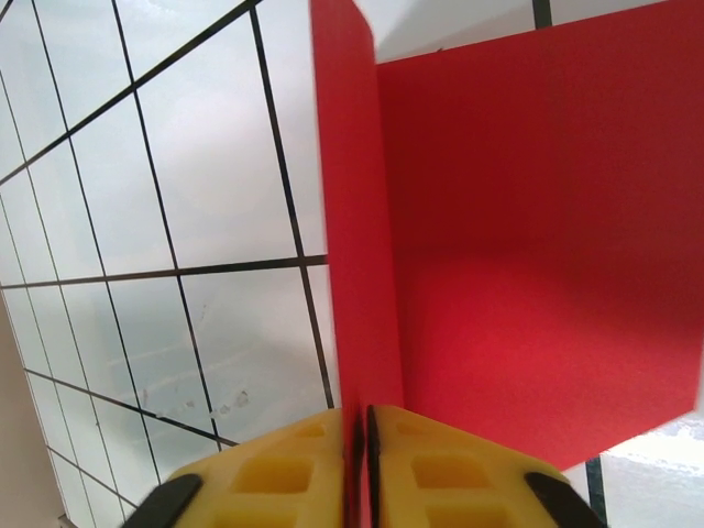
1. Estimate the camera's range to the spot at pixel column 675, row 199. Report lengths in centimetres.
I'd estimate 9.4 centimetres.
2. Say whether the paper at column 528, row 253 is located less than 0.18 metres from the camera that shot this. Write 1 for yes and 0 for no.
1
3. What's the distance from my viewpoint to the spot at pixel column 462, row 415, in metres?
0.128 metres or so.
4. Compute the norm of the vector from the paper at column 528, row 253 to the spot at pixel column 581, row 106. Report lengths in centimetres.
I get 3.6 centimetres.
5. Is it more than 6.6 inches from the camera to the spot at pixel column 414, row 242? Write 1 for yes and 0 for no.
0
